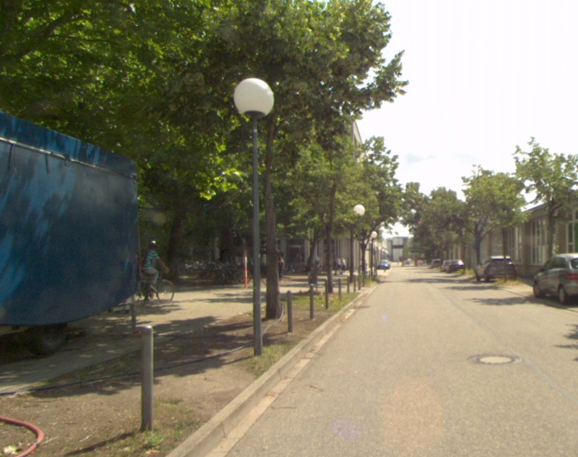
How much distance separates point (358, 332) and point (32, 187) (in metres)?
6.63

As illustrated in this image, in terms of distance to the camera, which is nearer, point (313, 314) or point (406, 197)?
point (313, 314)

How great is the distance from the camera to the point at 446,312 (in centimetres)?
1417

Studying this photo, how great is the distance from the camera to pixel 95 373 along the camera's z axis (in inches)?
276

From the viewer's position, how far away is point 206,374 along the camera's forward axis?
22.9 ft

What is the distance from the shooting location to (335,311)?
14.2 meters

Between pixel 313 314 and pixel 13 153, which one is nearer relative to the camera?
pixel 13 153

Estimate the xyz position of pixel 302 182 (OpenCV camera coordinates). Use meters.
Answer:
(0.73, -1.60, 18.27)

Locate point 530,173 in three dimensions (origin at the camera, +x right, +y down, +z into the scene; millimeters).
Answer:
(9499, -2198, 18013)

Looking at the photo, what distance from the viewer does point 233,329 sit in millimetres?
10829

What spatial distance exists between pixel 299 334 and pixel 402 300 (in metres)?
9.39

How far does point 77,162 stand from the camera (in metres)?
7.96

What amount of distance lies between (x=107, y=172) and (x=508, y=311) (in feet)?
37.3

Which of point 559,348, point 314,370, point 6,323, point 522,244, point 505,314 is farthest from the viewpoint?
point 522,244

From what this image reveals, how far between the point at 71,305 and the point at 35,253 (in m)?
0.94

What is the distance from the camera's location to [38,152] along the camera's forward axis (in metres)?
7.25

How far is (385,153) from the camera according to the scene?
125 feet

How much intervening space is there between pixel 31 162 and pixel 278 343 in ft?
14.5

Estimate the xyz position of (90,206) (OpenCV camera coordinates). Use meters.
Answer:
(-2.68, -0.28, 8.08)

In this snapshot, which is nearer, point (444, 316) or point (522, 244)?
point (444, 316)

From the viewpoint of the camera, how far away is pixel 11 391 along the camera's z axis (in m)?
6.25

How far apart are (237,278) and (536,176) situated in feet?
53.1

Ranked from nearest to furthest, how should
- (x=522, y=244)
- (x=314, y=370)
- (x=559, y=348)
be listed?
(x=314, y=370)
(x=559, y=348)
(x=522, y=244)
